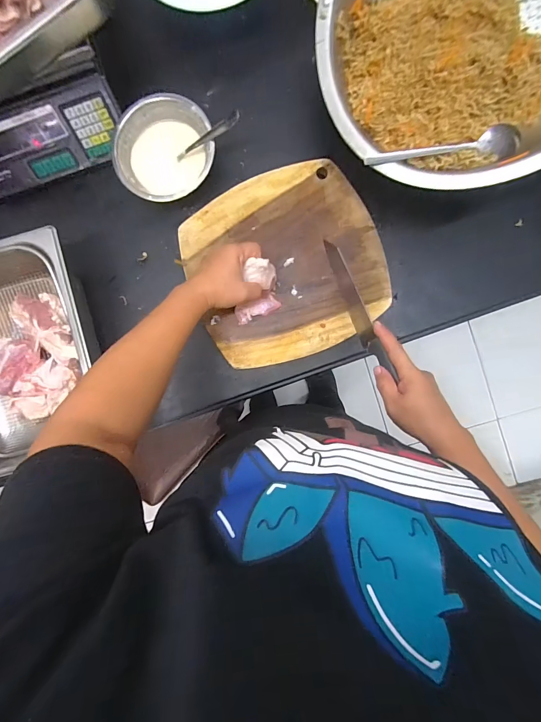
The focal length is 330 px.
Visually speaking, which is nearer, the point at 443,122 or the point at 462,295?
the point at 443,122

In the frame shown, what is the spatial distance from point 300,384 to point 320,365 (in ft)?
2.342

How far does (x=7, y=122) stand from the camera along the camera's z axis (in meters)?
0.482

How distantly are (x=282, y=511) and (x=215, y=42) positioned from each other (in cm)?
67.0

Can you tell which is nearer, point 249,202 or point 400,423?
point 400,423

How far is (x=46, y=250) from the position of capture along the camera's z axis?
46.1cm

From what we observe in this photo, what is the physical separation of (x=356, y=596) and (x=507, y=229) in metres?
0.589

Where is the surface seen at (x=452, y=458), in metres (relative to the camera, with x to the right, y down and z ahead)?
(0.191, 0.102, 0.354)

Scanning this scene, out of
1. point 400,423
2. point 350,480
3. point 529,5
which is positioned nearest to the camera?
point 350,480

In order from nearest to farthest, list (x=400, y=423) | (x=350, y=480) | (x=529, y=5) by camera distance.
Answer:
1. (x=350, y=480)
2. (x=400, y=423)
3. (x=529, y=5)

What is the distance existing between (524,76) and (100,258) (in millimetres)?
636

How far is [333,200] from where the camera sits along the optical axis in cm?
52.2

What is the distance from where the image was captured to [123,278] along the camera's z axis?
0.557 meters

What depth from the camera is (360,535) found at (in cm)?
19.9

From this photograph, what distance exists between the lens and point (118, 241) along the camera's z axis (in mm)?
554

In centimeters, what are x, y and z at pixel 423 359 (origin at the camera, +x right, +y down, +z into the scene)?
(60.4, -0.8, 133.1)

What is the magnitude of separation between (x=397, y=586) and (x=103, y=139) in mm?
660

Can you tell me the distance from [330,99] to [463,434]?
0.454 m

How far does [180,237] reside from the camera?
1.735 feet

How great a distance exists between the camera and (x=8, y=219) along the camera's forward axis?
56.0 cm

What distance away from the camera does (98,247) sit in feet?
1.834

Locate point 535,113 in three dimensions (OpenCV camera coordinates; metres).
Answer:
(0.339, -0.315, 0.434)
